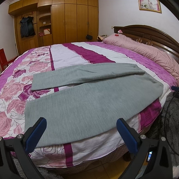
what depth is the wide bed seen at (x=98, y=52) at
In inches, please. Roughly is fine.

around 29 inches

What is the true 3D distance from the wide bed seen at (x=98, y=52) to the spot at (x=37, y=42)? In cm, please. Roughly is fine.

around 288 centimeters

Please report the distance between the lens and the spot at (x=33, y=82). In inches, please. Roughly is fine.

around 11 inches

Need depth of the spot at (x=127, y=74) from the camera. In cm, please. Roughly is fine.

around 39 centimeters

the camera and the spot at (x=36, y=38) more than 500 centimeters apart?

no

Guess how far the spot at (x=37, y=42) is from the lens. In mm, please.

around 2307 millimeters

